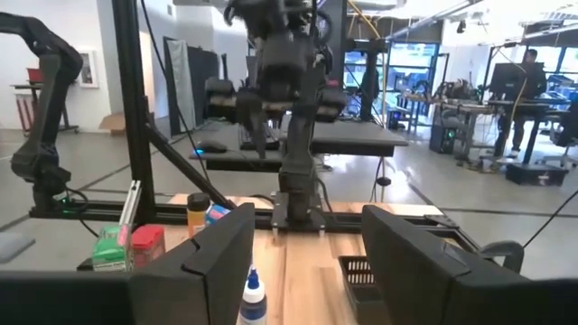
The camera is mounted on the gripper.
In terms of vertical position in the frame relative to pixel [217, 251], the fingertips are further up.
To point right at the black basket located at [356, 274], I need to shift 10.8cm right and 30.0cm down.
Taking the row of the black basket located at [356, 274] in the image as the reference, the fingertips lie above it.
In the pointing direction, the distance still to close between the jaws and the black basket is 31.0cm.
